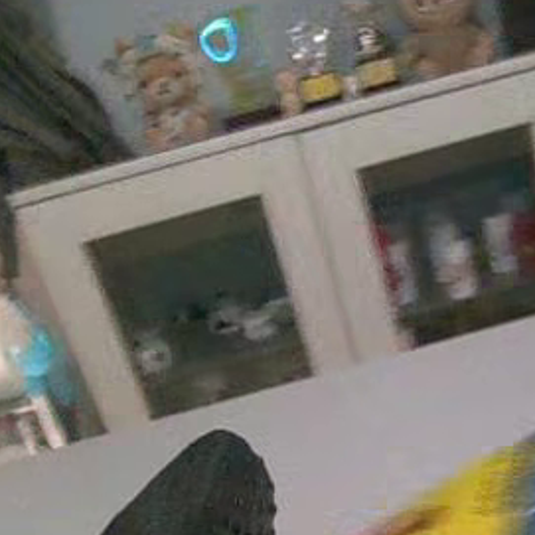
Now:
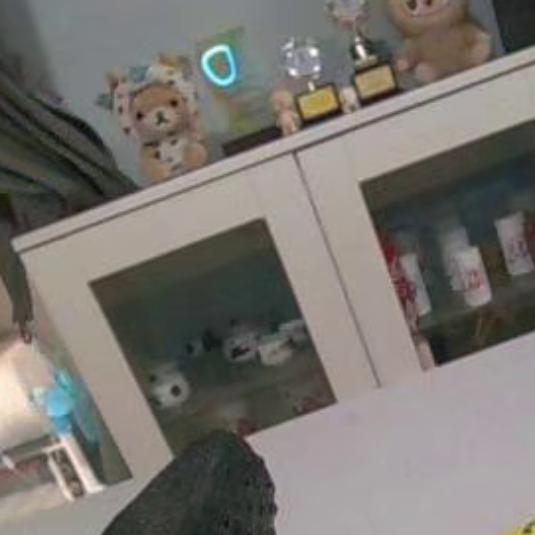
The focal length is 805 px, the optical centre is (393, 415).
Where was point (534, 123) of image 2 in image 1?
[527, 127]
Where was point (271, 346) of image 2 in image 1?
[255, 321]
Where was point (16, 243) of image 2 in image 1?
[11, 199]
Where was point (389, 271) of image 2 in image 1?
[378, 258]
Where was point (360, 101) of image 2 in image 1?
[361, 90]
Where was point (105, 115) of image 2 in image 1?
[108, 80]
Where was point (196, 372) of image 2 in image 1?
[179, 341]
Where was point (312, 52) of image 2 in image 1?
[317, 38]
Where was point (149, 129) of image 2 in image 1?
[151, 98]
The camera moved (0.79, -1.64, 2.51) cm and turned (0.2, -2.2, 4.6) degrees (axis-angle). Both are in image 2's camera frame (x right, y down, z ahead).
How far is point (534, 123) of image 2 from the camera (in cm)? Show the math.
Same point in image 1: (527, 127)
Lens distortion: small
With the camera's turn undone = (527, 127) rotated by (-0.2, 2.2, -4.6) degrees = (535, 117)
Parallax in y = 117 - 123 = -6 px, too small to triangulate
Depth ≈ 94.0 cm
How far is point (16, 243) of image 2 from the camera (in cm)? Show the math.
Same point in image 1: (11, 199)
Lens distortion: small
With the camera's turn undone = (11, 199) rotated by (-0.2, 2.2, -4.6) degrees = (33, 235)
Parallax in x = 33 - 16 = 17 px
Pixels from centre = 33 - 393 = -360 px
Depth = (focal length · move right - pixels from centre · move ahead) / parallax = (805 · 0.79 - (-360) · 2.51) / 17 = (635.95 - (-903.6)) / 17 = 1539.55 / 17 = 90.6 cm
